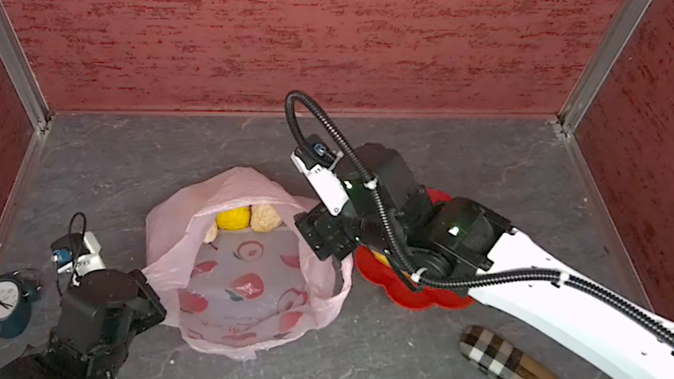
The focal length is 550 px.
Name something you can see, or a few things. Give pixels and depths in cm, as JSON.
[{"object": "green alarm clock", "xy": [1, 304], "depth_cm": 89.9}]
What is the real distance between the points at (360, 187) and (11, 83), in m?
0.914
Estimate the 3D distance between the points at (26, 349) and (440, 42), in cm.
91.5
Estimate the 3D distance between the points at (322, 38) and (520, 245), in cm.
69.9
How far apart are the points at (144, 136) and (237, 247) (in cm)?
35.8
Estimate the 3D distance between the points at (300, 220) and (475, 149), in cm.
65.5
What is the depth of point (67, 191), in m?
1.107
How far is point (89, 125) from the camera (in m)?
1.226
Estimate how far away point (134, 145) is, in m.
1.192
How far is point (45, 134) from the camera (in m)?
1.228
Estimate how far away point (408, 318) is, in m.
0.942
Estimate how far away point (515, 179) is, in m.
1.139
